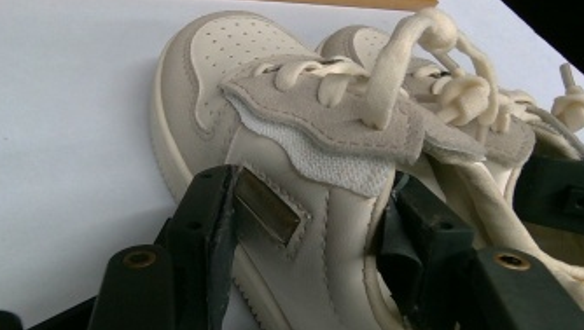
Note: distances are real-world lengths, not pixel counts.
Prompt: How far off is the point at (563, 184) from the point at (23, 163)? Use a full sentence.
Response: The 3D distance between the point at (23, 163) and the point at (563, 184) comes to 16.3 centimeters.

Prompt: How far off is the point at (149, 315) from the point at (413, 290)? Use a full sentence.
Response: The 3D distance between the point at (413, 290) and the point at (149, 315) comes to 4.9 centimeters.

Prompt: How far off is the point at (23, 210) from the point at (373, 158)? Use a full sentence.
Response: The 3D distance between the point at (373, 158) and the point at (23, 210) comes to 10.2 centimeters.

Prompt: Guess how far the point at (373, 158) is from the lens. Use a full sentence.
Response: The estimated depth of the point at (373, 158) from the camera is 8.0 centimeters.

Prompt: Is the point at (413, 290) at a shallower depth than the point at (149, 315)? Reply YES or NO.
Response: NO

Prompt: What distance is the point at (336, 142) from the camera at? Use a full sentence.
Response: Along the camera's viewing axis, the point at (336, 142) is 8.1 centimeters out.

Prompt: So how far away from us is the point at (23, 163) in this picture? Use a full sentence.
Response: The distance between the lens and the point at (23, 163) is 11.5 centimeters.

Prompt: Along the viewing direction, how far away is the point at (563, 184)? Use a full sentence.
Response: The point at (563, 184) appears at a camera distance of 11.3 centimeters.

